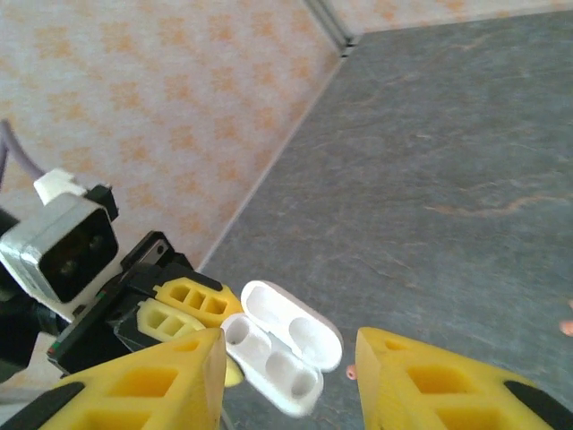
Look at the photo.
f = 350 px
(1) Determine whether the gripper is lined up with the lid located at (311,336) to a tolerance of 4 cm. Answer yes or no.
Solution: no
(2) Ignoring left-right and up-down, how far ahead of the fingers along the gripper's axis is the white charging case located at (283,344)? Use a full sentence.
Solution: Ignoring sideways offset, the white charging case located at (283,344) is ahead of the fingertips along the gripper's pointing direction by 5.8 cm.
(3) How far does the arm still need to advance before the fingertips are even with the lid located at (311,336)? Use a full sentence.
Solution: Moving straight along its axis, the tool tip reaches the level of the lid located at (311,336) after 5.6 cm.
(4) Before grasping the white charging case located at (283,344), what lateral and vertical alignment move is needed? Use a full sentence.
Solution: The gripper is lined up with the white charging case located at (283,344) once it moves 0.4 cm left and 6.2 cm down.
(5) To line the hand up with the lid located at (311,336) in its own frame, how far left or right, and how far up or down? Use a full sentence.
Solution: The alignment correction needed for the lid located at (311,336) in the tool frame is 1.0 cm right and 5.5 cm down.
